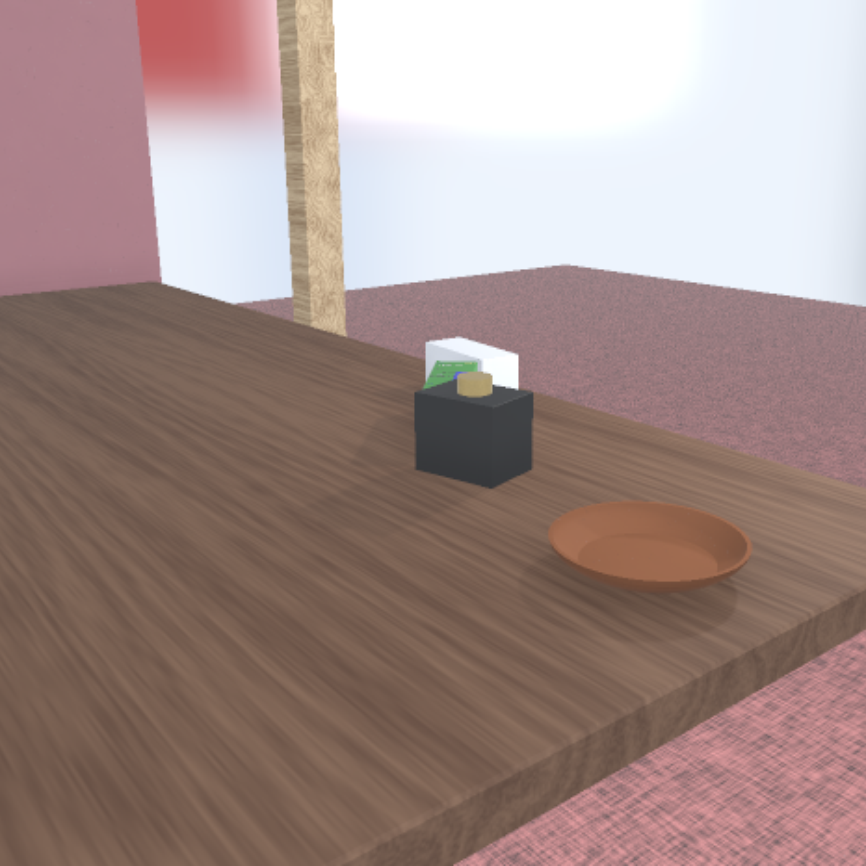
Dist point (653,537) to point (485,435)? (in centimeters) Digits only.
14.2
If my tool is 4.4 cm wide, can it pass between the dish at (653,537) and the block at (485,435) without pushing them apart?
yes
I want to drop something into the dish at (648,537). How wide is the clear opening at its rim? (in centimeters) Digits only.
10.7
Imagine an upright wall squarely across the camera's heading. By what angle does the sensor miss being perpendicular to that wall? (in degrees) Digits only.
73
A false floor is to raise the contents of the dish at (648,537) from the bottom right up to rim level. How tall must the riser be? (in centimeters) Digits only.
1.4
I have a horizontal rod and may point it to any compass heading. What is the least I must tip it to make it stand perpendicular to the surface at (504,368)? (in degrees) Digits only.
0
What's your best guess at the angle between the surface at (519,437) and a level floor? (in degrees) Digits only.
90
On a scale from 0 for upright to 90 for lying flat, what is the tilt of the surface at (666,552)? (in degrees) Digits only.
90
